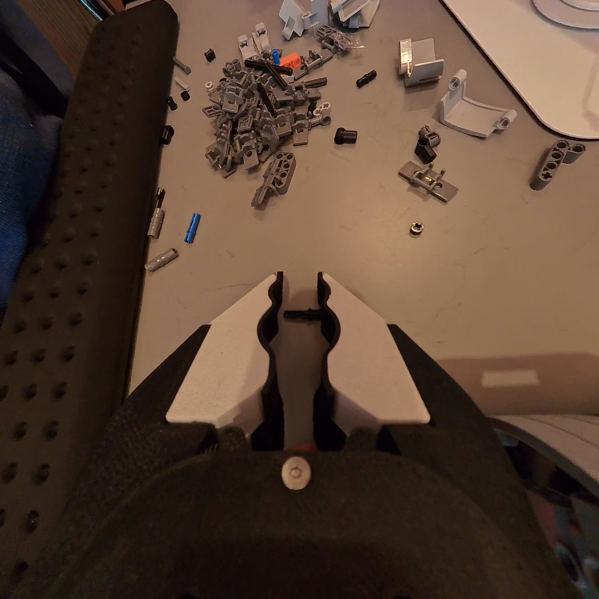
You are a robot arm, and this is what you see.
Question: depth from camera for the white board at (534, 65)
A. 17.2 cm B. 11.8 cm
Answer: A

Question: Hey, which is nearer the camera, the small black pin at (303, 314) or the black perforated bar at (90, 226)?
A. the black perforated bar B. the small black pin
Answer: B

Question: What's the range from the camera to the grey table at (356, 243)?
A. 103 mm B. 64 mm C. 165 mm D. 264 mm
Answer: C

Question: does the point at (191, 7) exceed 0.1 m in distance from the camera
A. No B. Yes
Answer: B

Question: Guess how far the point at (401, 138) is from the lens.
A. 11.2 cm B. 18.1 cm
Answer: B

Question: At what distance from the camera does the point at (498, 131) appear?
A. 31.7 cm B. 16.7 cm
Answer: B

